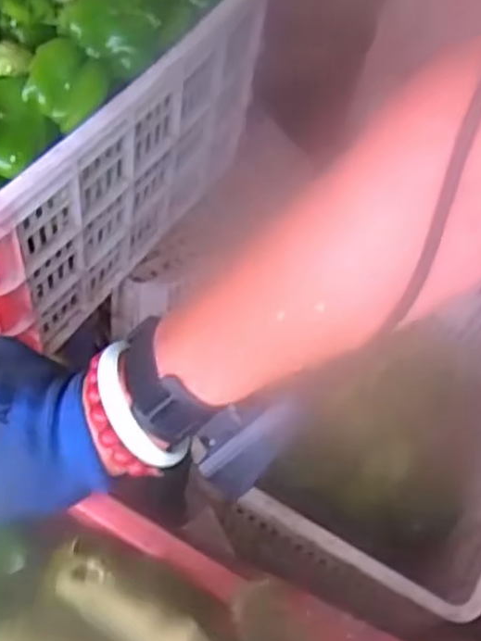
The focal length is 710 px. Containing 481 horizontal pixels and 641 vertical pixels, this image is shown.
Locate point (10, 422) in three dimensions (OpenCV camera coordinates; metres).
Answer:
(-0.118, 0.053, 0.351)

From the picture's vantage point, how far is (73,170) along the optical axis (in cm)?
64.8

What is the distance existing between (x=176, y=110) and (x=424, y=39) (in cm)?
109.0

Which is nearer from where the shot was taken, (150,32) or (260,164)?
(150,32)

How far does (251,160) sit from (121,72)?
0.363 m

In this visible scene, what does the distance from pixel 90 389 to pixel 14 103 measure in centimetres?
37.0

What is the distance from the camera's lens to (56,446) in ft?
1.186

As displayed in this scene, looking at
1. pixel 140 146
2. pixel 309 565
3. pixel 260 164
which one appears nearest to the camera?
pixel 140 146

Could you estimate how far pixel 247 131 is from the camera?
989 millimetres

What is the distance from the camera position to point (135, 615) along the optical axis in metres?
0.272

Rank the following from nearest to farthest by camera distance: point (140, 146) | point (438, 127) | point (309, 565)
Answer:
point (438, 127) → point (140, 146) → point (309, 565)

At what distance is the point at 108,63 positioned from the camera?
26.42 inches

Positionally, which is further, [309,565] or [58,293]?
[309,565]

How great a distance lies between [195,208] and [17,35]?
1.173 feet

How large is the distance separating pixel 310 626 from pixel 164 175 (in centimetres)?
52.7

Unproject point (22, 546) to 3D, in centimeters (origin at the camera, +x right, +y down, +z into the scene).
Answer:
(-12.0, 12.4, 37.0)

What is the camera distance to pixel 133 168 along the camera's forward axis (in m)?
0.762

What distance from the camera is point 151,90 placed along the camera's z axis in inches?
27.35

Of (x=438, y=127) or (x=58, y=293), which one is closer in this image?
(x=438, y=127)

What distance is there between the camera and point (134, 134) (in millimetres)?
718

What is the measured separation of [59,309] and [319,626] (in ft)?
1.429

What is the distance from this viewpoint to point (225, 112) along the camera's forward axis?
35.60 inches

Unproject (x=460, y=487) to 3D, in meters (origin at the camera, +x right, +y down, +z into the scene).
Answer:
(0.319, 0.249, 1.071)
